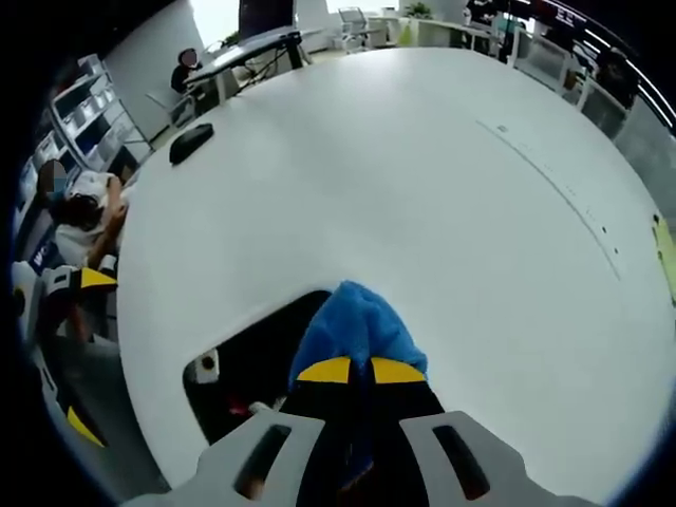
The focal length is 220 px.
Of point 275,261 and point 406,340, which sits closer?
point 406,340

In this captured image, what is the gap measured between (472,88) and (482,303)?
0.42 meters

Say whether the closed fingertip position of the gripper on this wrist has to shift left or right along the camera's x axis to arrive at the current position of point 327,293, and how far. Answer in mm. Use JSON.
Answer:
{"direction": "left", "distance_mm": 28}

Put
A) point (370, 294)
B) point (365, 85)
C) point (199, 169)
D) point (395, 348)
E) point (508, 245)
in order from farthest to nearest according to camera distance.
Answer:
point (365, 85) > point (199, 169) > point (508, 245) > point (370, 294) > point (395, 348)

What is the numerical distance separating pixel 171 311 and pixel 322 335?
169 millimetres

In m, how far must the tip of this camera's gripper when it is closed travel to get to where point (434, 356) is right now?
0.04

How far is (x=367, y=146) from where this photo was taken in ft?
0.73

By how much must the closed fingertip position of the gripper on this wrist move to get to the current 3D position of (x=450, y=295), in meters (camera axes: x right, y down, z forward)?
(0.058, -0.029, 0.018)

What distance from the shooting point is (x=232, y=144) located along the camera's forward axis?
0.877 feet

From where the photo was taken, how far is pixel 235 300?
6.36 inches

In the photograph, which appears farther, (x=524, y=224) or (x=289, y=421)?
(x=524, y=224)

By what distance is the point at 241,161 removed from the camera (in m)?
0.24

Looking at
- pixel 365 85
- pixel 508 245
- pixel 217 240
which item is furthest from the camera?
pixel 365 85

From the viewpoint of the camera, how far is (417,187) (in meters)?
0.19

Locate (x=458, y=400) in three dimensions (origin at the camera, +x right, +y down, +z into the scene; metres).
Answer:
(0.071, 0.095, 0.114)

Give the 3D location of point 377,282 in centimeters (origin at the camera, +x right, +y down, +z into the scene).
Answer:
(1.8, 1.7, 15.6)

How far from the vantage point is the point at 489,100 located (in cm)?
26.9

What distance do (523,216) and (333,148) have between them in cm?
21.2

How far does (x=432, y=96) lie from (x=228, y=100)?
0.47m

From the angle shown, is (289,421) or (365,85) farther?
(365,85)

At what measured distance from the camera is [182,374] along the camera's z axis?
136 mm

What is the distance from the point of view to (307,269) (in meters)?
0.17

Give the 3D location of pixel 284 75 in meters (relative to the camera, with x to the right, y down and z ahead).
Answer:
(-0.172, -0.462, 0.402)

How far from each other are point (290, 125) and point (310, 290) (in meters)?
0.24

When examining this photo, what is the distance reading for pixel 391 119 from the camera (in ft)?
0.80

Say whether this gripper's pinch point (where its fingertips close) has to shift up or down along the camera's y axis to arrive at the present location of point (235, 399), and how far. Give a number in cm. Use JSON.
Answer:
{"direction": "down", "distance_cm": 5.0}

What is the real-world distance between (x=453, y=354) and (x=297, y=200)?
18.2cm
